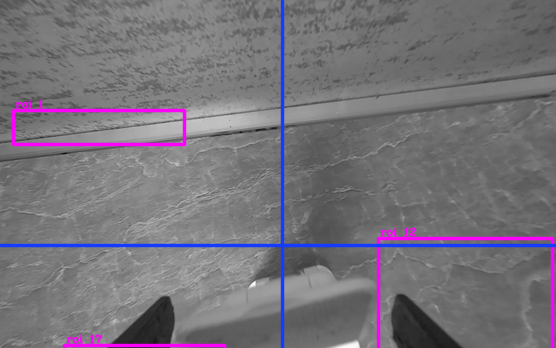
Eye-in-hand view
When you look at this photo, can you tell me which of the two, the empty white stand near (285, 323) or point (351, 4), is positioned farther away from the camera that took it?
point (351, 4)
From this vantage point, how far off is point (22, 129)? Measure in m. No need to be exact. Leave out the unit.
0.27
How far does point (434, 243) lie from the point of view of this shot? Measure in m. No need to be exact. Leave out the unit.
0.19
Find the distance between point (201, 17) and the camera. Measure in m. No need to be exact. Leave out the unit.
0.17
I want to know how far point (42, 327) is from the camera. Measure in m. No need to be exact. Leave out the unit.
0.19
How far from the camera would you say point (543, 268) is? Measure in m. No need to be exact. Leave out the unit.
0.18
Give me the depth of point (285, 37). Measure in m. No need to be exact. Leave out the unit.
0.19
